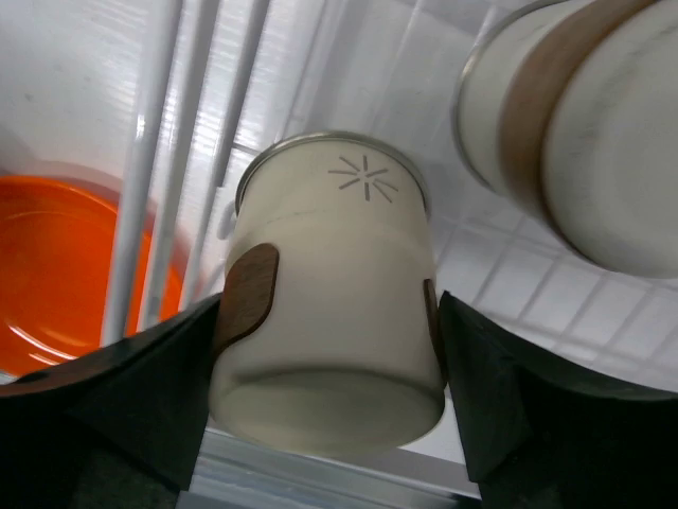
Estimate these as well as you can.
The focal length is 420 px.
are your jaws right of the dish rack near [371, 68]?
no
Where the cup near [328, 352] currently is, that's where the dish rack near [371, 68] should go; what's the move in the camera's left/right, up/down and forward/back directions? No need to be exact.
left 2 cm, down 11 cm, back 10 cm
